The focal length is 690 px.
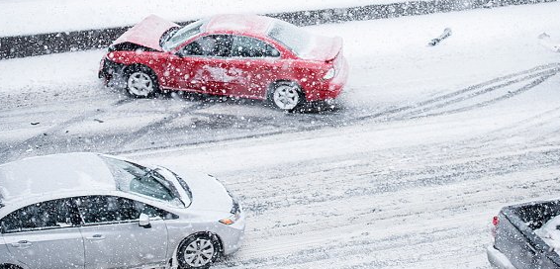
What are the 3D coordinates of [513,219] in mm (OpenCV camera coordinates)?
(2622, 952, 7770)

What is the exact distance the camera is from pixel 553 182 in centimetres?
1074

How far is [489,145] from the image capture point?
464 inches

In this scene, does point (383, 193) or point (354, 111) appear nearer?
point (383, 193)

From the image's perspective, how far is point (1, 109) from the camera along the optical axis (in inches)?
509

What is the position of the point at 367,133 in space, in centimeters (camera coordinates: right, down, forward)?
(155, -3, 1224)

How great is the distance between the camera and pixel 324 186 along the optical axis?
1066cm

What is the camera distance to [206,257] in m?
8.80

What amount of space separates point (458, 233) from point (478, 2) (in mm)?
10137

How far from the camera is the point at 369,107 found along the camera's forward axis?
13.2 m

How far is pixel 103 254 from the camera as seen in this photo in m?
8.20

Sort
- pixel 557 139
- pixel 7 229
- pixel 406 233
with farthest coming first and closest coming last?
pixel 557 139 > pixel 406 233 > pixel 7 229

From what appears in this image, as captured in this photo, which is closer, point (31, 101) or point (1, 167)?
point (1, 167)

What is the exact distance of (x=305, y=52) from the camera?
12.8 m

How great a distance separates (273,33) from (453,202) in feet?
15.8

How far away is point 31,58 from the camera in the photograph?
1508 centimetres

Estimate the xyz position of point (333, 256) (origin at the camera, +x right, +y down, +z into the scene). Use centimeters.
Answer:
(71, 161, 911)

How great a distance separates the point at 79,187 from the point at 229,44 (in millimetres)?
5263

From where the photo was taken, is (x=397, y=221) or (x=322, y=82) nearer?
(x=397, y=221)

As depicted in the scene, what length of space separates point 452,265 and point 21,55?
10.5 metres

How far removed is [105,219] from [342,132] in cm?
531

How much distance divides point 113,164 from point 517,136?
7023 mm

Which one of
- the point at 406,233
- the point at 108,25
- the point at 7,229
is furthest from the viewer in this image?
the point at 108,25
